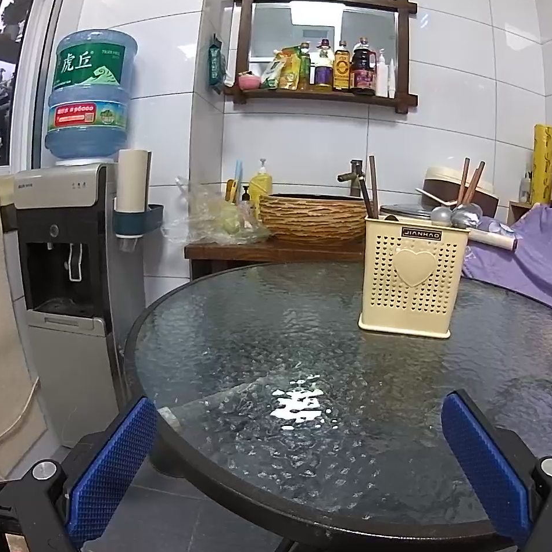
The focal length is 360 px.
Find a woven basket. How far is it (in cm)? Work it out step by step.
Position in the image: (293, 217)
Edge pixels: (312, 195), (312, 242)
Apparent size = 242 − 195 = 47 px
Real size ≈ 13.8 cm
Depth = focal length × real size ÷ apparent size = 360 × 13.8 ÷ 47 = 105.7 cm
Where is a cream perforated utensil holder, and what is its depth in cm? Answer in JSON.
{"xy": [412, 264], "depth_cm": 45.2}
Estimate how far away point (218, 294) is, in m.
0.616
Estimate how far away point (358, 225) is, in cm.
108.0
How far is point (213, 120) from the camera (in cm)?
118.3
